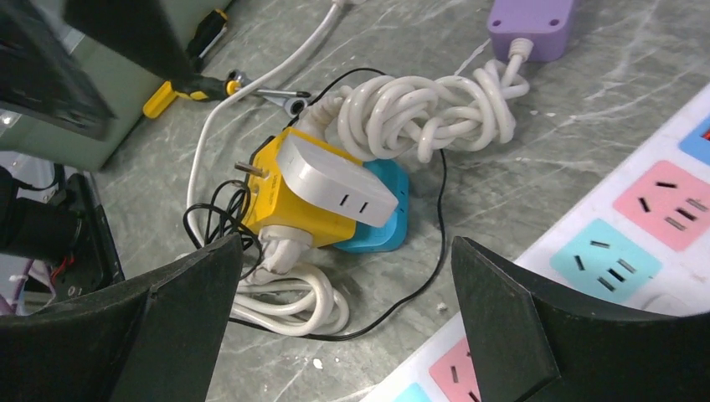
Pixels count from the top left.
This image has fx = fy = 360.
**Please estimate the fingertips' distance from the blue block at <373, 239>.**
around 3.7 in

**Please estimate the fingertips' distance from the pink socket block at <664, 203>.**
around 6.0 in

